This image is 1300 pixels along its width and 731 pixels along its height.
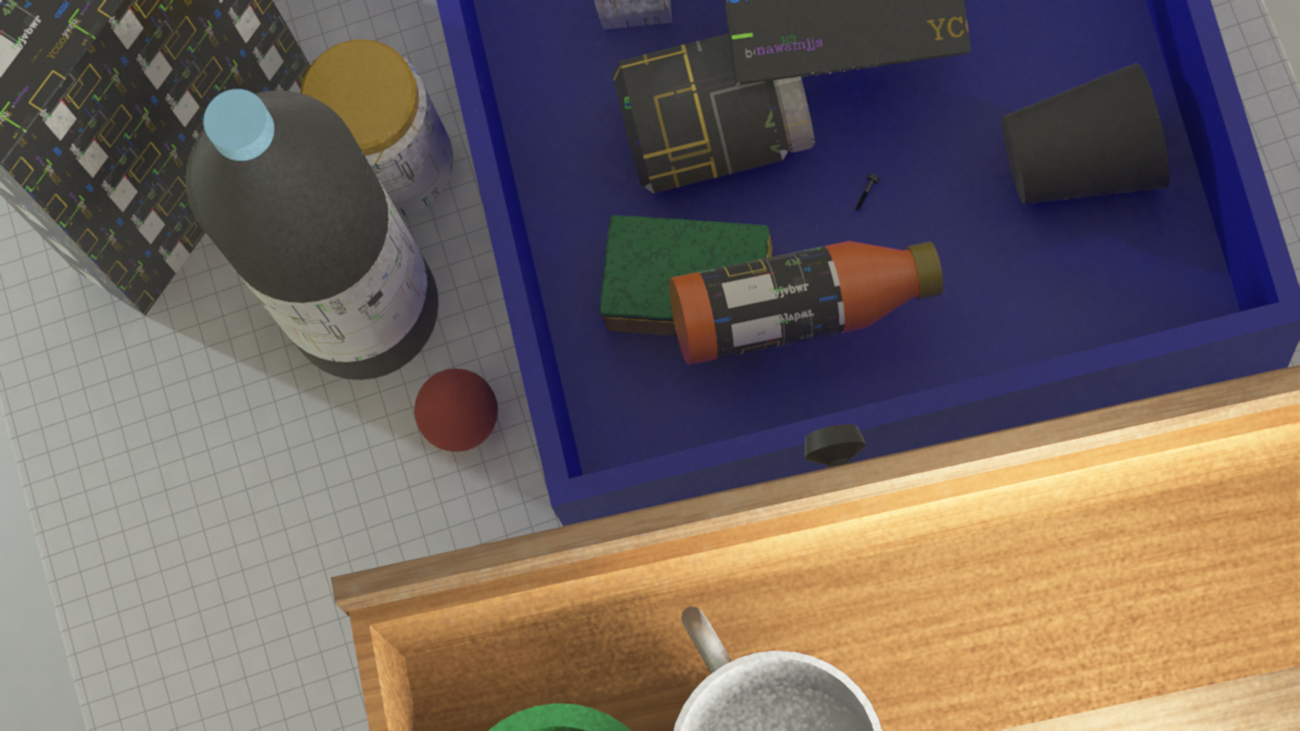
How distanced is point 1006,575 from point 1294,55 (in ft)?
4.507

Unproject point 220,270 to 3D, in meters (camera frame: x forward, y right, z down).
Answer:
(1.665, -0.248, -0.055)

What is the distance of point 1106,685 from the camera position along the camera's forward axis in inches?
51.11

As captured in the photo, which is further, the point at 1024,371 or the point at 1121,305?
the point at 1121,305

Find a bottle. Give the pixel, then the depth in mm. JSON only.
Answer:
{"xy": [797, 297], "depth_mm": 1540}

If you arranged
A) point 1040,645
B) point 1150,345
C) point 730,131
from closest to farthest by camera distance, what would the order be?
point 1040,645 → point 1150,345 → point 730,131

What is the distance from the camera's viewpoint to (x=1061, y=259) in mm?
1615

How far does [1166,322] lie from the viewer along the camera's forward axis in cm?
159.9

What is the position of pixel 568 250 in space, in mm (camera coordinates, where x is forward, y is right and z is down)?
(1644, -46, -65)

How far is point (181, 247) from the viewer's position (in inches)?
65.04

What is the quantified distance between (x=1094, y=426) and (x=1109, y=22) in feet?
1.595

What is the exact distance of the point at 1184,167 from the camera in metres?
1.622

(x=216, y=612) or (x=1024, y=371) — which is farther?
(x=216, y=612)

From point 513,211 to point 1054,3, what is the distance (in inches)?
13.35

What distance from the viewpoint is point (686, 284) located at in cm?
154.3

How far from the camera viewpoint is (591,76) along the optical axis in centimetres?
167.1

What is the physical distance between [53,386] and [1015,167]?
562mm

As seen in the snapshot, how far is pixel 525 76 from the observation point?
1.675 metres

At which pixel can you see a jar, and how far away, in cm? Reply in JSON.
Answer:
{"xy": [385, 118], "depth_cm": 155.4}
